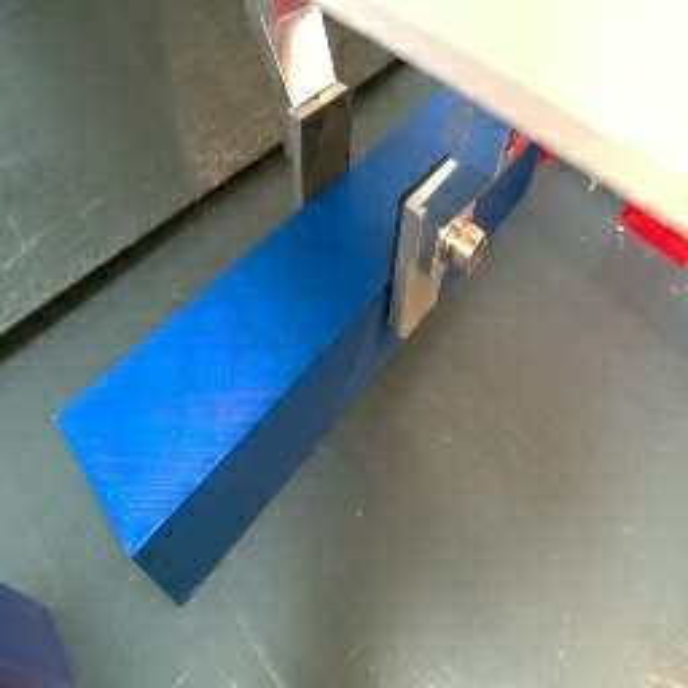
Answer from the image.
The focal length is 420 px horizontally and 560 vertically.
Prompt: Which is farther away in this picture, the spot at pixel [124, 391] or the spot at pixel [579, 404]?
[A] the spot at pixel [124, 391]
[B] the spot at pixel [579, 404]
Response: [B]

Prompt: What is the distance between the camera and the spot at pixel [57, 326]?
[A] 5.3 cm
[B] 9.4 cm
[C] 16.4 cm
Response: [C]

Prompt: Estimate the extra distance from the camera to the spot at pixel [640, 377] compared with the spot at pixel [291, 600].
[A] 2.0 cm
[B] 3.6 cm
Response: [B]

